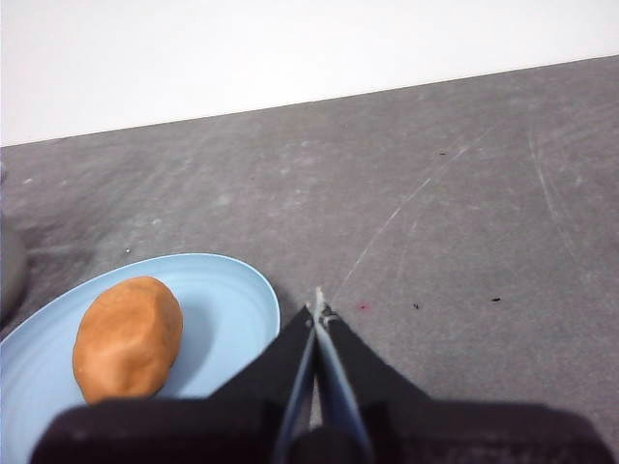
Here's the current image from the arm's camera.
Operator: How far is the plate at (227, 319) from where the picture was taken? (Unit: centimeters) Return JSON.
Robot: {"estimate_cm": 32}
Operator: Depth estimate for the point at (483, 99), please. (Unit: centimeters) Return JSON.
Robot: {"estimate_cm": 63}
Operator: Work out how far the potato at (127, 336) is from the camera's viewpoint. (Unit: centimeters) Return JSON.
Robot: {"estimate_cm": 24}
